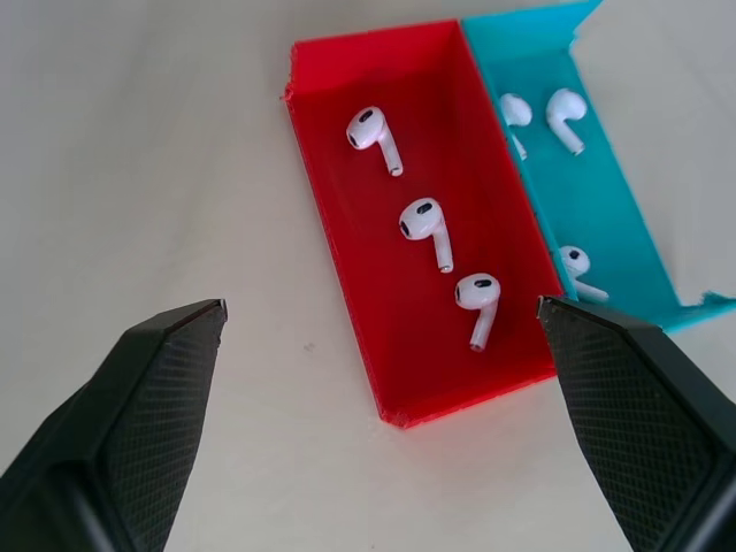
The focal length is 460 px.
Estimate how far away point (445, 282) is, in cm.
23.5
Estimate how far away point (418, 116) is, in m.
0.257
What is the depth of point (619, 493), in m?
0.072
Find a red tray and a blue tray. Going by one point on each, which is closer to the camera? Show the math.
Red tray: at (345, 242), depth ≈ 23.5 cm
Blue tray: at (627, 219), depth ≈ 26.3 cm
Compare the depths: 23.5 < 26.3
Closer: red tray
